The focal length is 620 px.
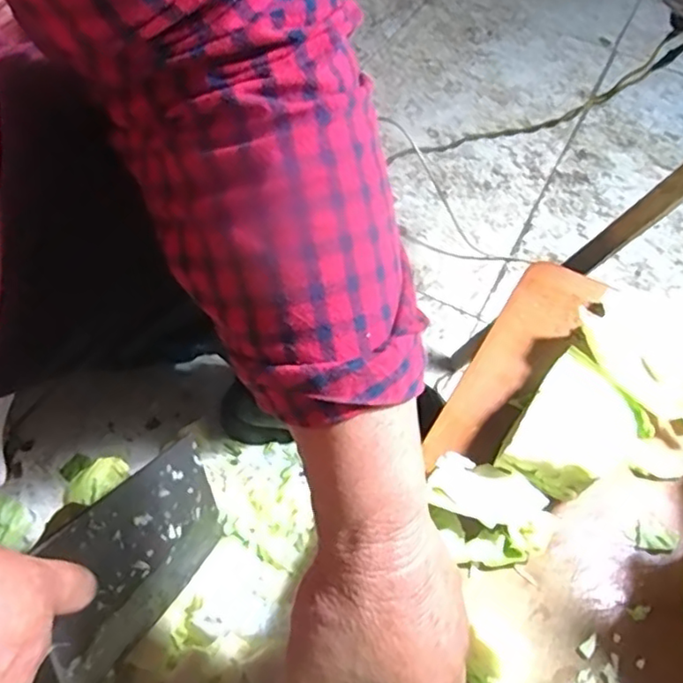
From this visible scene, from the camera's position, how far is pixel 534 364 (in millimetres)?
466

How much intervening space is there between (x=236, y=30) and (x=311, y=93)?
0.031m

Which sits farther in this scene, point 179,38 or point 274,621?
point 274,621

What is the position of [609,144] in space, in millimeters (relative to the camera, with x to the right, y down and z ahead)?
(441, -325, 1026)

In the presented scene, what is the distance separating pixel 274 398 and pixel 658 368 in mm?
333

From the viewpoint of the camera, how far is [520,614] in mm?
360

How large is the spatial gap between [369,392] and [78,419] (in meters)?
0.556

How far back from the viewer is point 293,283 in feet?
0.761

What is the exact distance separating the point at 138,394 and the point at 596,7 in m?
1.163

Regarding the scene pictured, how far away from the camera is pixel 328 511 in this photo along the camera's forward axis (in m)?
0.256

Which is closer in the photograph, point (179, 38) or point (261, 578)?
point (179, 38)

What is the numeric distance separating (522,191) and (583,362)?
59.7 cm

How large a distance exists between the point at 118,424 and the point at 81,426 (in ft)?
0.130

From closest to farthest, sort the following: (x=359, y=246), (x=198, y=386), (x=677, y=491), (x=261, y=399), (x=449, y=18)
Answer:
(x=359, y=246), (x=261, y=399), (x=677, y=491), (x=198, y=386), (x=449, y=18)

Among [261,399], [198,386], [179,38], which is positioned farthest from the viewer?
[198,386]

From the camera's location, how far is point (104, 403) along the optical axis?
2.346ft

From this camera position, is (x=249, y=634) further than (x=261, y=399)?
Yes

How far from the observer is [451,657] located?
0.891ft

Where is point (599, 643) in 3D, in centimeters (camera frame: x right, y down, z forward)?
(14.5, 16.9, 35.0)

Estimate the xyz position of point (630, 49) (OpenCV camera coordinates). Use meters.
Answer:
(0.568, -0.573, 1.226)

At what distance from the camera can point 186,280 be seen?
0.845ft

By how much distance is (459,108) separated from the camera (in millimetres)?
1078

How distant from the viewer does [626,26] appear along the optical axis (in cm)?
122.4
